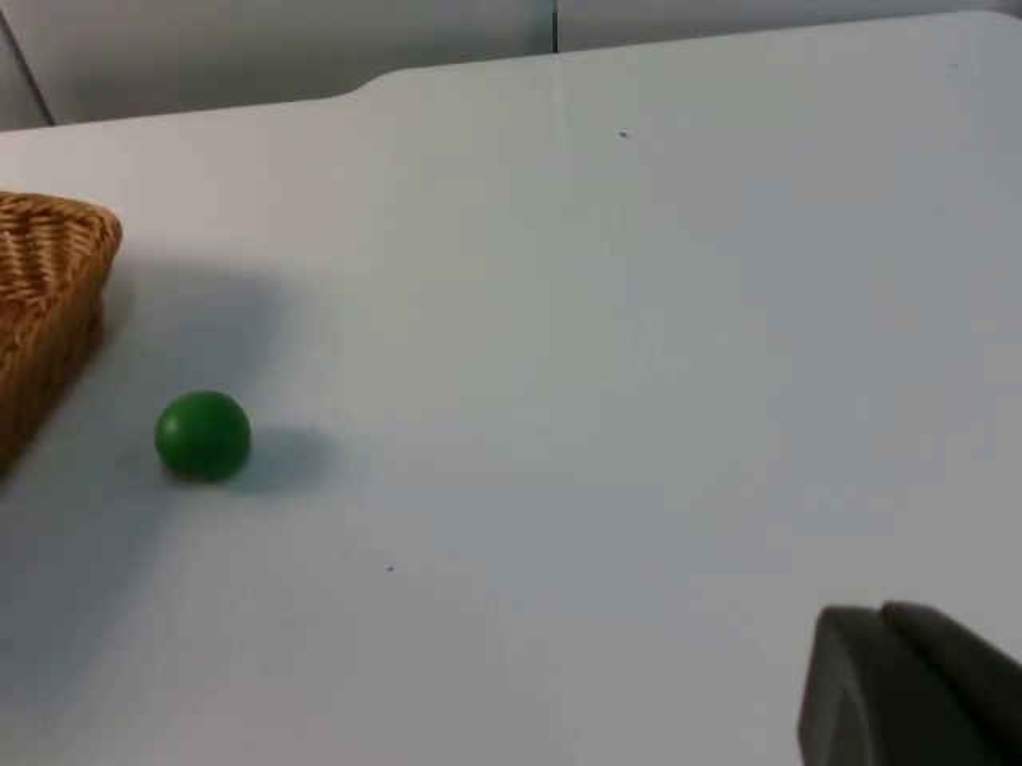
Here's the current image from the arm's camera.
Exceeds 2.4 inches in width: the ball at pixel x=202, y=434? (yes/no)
no
